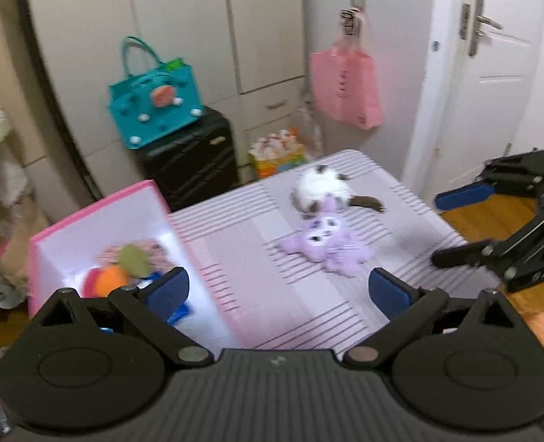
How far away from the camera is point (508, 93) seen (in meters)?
0.894

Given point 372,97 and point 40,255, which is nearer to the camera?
point 40,255

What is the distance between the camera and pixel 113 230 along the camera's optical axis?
382 millimetres

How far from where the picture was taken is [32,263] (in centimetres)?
27.7

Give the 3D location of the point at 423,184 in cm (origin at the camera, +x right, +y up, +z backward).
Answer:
(62.2, 14.4, -107.1)

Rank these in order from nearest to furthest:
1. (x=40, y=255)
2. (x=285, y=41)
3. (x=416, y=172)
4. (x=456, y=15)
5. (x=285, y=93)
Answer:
(x=40, y=255) → (x=456, y=15) → (x=416, y=172) → (x=285, y=41) → (x=285, y=93)

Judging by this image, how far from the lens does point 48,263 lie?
0.329 metres

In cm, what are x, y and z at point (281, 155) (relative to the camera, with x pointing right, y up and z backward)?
(4.3, 30.9, -133.7)

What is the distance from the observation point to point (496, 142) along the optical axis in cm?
112.5

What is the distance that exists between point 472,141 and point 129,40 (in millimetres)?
1404

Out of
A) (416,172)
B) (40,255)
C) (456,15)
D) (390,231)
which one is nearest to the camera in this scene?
(40,255)

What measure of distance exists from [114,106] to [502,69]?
143.7 cm

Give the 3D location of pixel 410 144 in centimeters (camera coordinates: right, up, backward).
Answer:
(47.7, 25.8, -89.3)

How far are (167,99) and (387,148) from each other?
2.616ft

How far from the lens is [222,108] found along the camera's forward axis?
116.0 centimetres

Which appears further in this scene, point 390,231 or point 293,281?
point 390,231

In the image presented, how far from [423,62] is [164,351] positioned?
3.032ft

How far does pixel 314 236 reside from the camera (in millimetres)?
393

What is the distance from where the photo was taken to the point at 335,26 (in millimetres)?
939

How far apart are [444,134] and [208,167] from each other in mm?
877

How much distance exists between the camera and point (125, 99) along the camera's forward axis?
743mm

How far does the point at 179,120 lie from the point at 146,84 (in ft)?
0.592

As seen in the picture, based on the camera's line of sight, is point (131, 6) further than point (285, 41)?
No
